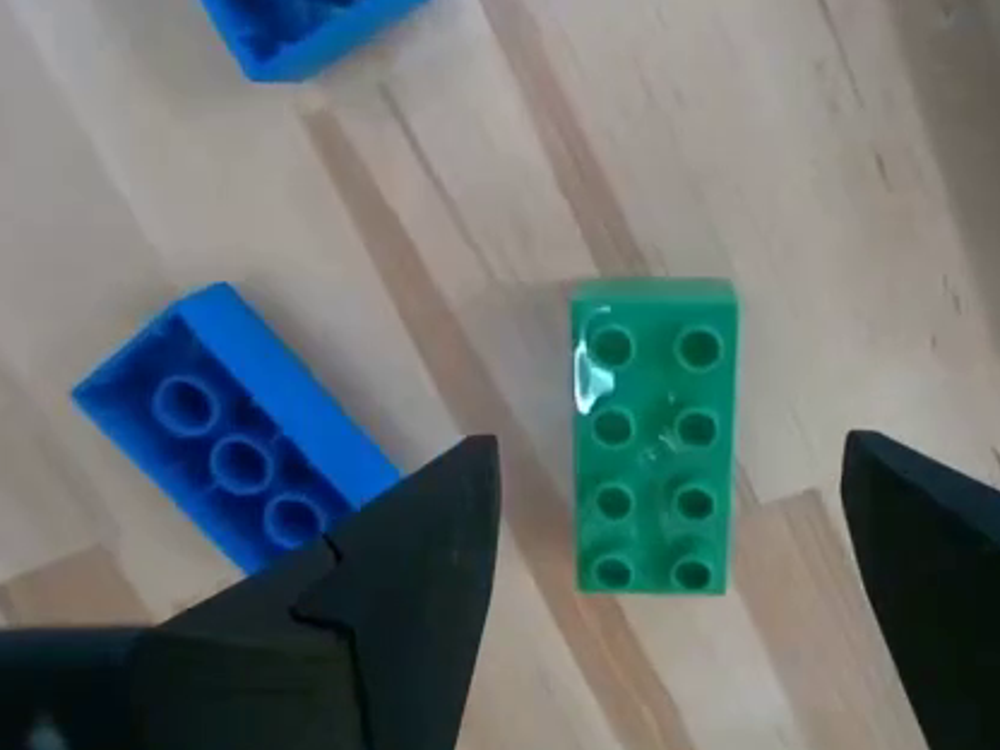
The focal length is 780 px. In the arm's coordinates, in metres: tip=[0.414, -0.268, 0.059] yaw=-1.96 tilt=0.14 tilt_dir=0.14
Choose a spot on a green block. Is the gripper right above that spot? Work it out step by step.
Green block: pixel (652, 438)
Going straight down, the gripper lands at: (676, 382)
Gap right in the picture ≈ -0.004 m
Gap up in the picture ≈ -0.012 m
Picture right, in the arm's axes = (cos(yaw), sin(yaw)) = (cos(-1.96), sin(-1.96)) = (-0.379, -0.925)
Picture up, in the arm's axes = (-sin(yaw), cos(yaw)) = (0.925, -0.379)
Move = gap right × picture right + gap up × picture up = -0.004 × (-0.379, -0.925) + (-0.012) × (0.925, -0.379) = (-0.010, 0.008) m
New position = tip + move = (0.414, -0.268) + (-0.010, 0.008) = (0.404, -0.260) m
Length of the move = √((-0.010)² + 0.008²) = 0.013 m
Lined up (within 0.02 m)? 0.013 < 0.02, so yes
